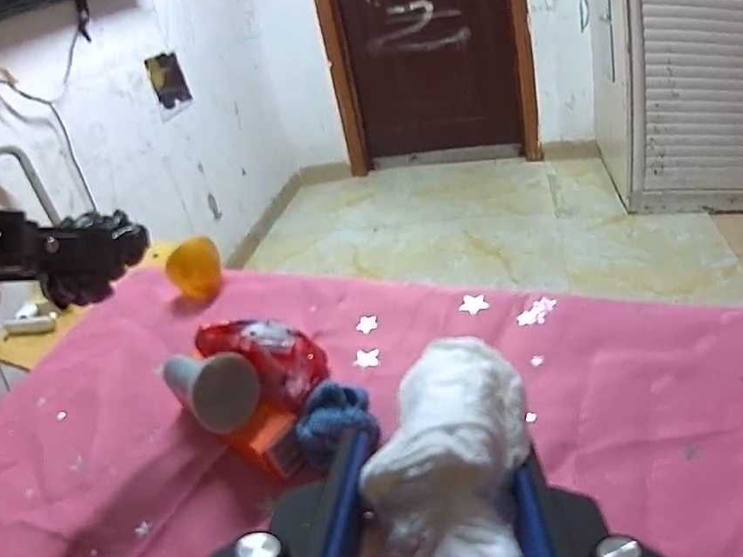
Prompt: For my lab report, what is the width of the orange box at (x=262, y=441) (cm)? Answer in a sentence.
Response: The span of the orange box at (x=262, y=441) from edge to edge is 3.1 centimetres.

Prompt: ok so the orange box at (x=262, y=441) and the white tissue at (x=433, y=488), which one is further away from the camera in this shot
Answer in a sentence.
Response: Of the orange box at (x=262, y=441) and the white tissue at (x=433, y=488), the camera is farther from the orange box.

